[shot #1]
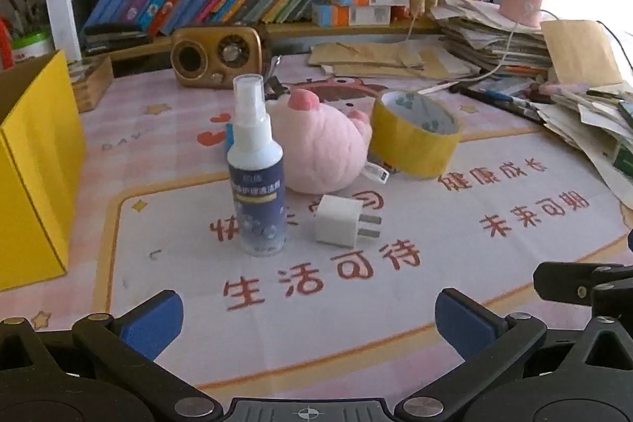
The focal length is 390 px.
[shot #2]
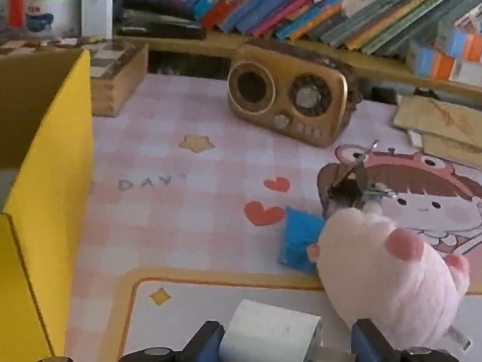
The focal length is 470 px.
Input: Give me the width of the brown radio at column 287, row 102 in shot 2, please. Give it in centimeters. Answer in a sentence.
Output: The real-world width of the brown radio at column 287, row 102 in shot 2 is close to 8.8 cm.
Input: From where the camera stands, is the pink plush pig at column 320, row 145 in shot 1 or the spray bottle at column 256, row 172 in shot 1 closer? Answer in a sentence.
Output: Out of the pink plush pig at column 320, row 145 in shot 1 and the spray bottle at column 256, row 172 in shot 1, closest to the camera is the spray bottle.
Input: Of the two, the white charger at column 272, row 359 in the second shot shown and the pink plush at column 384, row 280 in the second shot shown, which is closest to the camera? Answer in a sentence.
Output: In the comparison between the white charger at column 272, row 359 in the second shot shown and the pink plush at column 384, row 280 in the second shot shown, the closer to the camera is the white charger.
